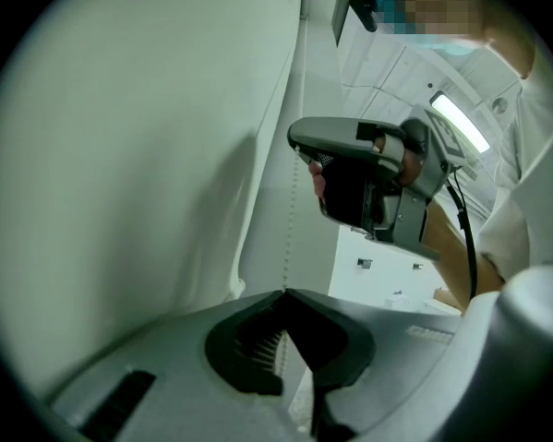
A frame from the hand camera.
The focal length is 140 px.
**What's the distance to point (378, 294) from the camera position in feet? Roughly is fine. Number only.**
5

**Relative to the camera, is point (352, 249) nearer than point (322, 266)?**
nope

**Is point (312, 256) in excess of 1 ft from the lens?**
nope

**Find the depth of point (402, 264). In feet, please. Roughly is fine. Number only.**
5

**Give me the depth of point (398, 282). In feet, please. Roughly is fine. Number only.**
5

